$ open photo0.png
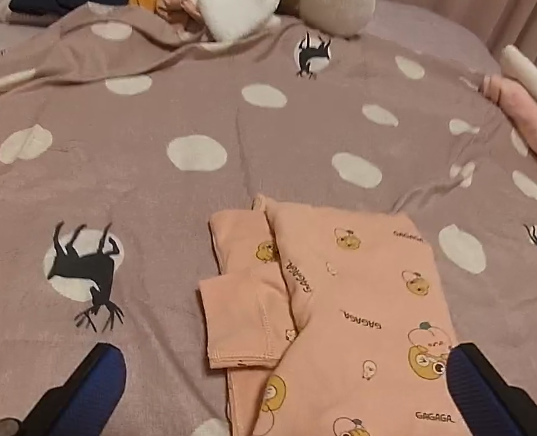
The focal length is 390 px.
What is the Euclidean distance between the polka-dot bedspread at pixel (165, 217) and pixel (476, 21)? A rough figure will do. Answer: around 159 centimetres
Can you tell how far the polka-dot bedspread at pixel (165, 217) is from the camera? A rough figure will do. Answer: around 32 centimetres
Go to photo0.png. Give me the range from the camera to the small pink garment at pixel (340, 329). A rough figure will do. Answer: around 24 centimetres
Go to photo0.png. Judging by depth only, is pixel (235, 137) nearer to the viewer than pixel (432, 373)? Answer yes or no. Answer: no
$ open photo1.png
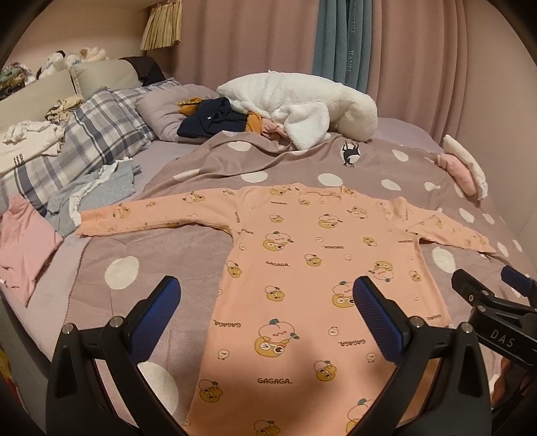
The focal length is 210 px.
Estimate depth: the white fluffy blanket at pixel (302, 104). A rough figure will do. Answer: around 57 centimetres
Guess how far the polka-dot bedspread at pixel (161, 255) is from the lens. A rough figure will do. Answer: around 28 centimetres
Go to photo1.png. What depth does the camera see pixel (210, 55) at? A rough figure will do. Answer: around 105 centimetres
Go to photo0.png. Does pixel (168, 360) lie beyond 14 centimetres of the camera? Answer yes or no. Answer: yes
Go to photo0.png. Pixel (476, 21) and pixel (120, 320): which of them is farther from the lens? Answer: pixel (476, 21)
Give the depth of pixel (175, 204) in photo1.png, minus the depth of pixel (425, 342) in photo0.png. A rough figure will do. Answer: 13 centimetres
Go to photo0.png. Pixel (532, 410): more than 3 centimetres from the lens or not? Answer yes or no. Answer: yes
